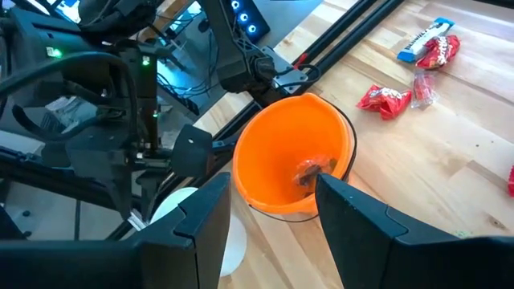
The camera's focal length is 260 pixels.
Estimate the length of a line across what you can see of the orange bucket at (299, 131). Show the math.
True span: about 16.3 cm
Opposite edges: (254, 206), (329, 104)
Span in the image = sqrt((329 - 254)^2 + (206 - 104)^2) = 127 px
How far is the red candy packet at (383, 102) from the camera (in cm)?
41.0
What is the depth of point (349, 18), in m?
0.56
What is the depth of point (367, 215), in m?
0.07
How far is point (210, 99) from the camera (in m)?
2.02
